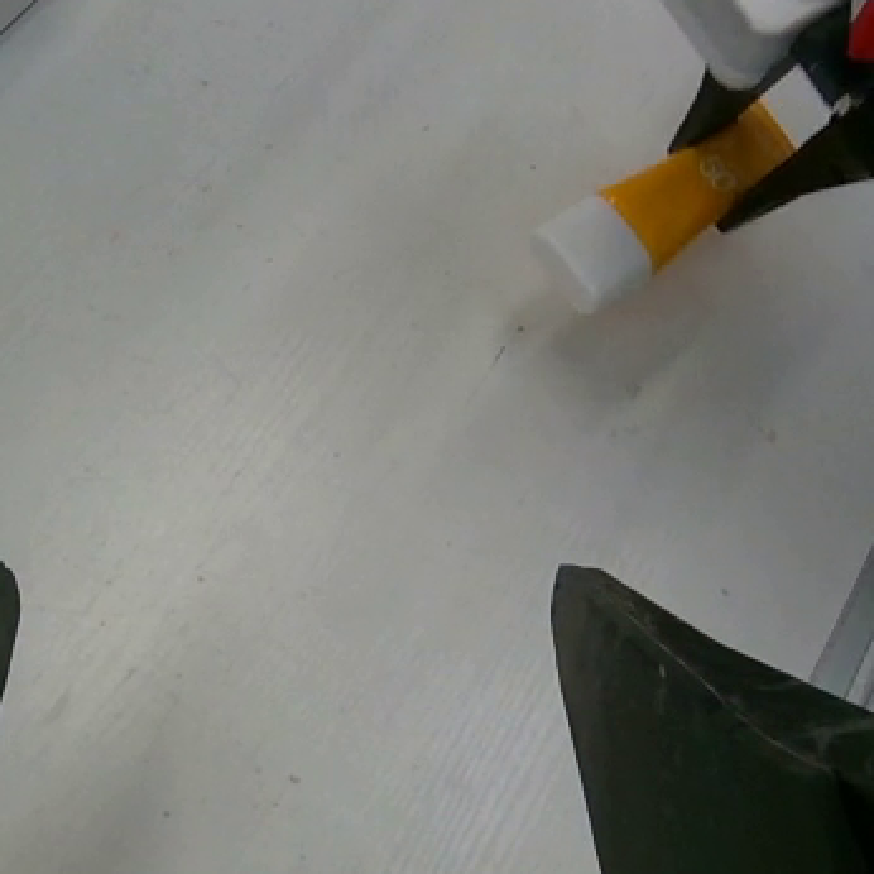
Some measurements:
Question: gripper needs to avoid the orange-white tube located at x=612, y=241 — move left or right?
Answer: left

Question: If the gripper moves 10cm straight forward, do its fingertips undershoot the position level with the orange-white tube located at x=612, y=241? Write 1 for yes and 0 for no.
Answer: 1

